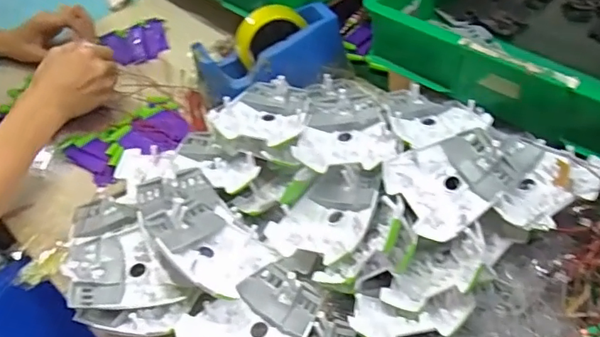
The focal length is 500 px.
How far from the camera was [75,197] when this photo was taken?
0.63 m

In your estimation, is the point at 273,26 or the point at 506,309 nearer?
the point at 506,309

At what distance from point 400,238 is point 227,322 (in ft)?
0.56

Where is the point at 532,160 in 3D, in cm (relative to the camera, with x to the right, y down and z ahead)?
(22.7, -0.8, 46.4)

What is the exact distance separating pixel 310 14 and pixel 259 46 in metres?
0.09

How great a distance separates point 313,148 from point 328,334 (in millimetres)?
185

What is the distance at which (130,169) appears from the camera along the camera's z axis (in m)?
0.58

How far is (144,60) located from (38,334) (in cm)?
39.6

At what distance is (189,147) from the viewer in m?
0.60

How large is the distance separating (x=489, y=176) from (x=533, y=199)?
0.04m

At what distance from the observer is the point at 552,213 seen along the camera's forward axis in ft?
1.34

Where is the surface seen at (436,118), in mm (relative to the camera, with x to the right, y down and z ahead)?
(151, -54, 536)

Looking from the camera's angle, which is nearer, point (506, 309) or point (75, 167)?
point (506, 309)

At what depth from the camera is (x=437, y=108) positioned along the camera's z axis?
0.54m

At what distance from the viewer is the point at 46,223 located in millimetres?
609

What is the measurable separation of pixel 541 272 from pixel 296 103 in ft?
1.07

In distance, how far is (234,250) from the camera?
502mm

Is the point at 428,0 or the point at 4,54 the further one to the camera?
the point at 4,54

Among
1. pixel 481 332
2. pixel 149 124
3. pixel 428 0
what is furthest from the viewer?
pixel 149 124

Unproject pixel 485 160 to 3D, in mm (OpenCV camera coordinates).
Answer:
(176, -7, 456)

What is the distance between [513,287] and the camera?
0.43 meters

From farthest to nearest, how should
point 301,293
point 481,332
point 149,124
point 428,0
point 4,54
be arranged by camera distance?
point 4,54
point 149,124
point 428,0
point 301,293
point 481,332

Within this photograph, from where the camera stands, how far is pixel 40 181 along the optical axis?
2.091ft
